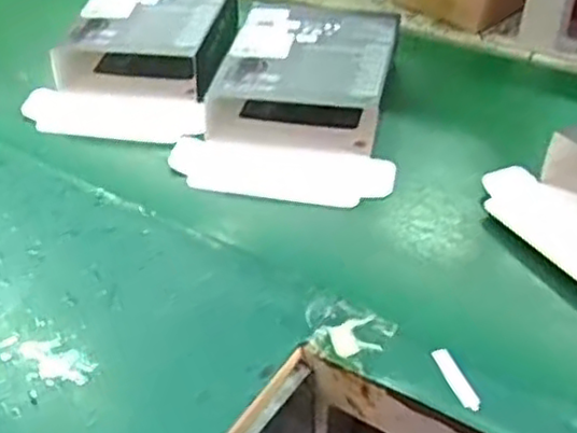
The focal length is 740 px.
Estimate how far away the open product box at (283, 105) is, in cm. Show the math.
Endpoints: (168, 163), (393, 163)
Physical size ≈ 21.6 cm
Size in pixels = 393 − 168 = 225 px
Depth = focal length × physical size / size in pixels = 740 × 21.6 / 225 = 71.0 cm
